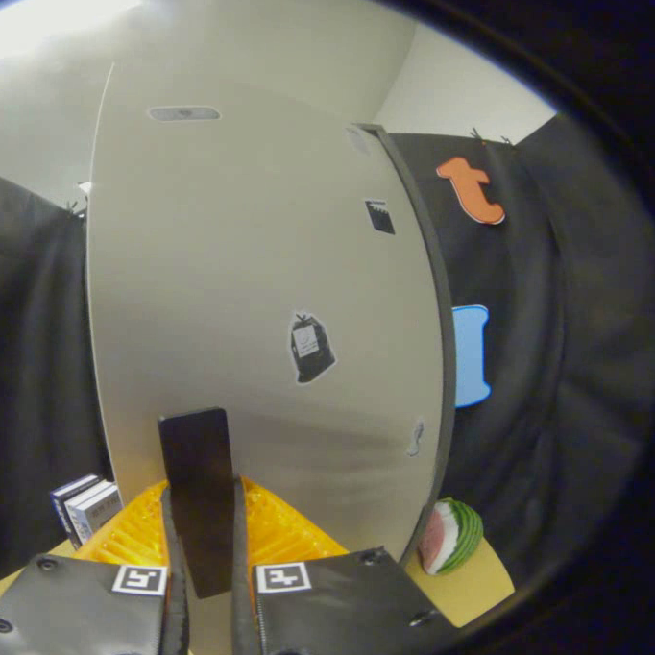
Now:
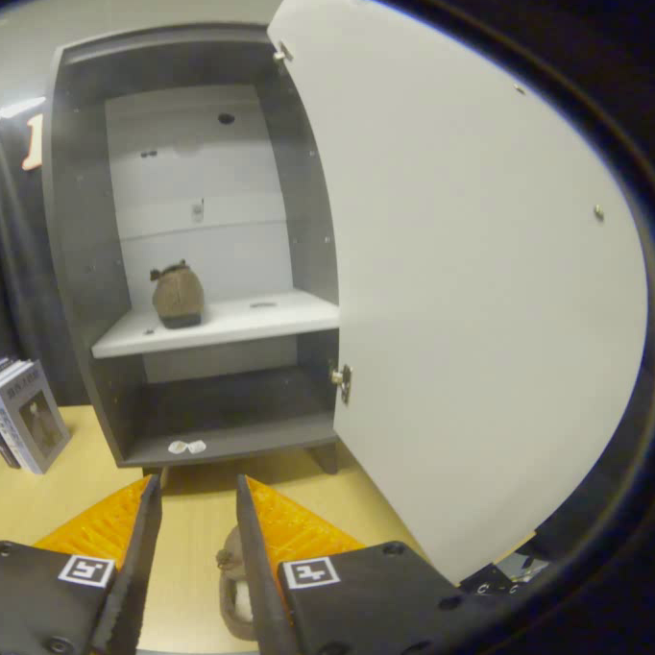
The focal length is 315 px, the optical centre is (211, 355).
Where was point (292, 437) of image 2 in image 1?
hidden
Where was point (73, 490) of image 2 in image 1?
hidden
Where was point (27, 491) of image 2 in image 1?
hidden
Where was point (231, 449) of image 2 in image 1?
hidden
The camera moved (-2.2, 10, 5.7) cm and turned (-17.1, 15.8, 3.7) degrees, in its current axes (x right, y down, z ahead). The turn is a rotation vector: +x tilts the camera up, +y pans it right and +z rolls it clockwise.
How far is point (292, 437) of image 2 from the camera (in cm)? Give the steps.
In image 1: hidden, so can't triangulate
Depth: about 34.9 cm
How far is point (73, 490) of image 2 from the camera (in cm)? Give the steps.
In image 1: hidden, so can't triangulate
Depth: about 38.6 cm
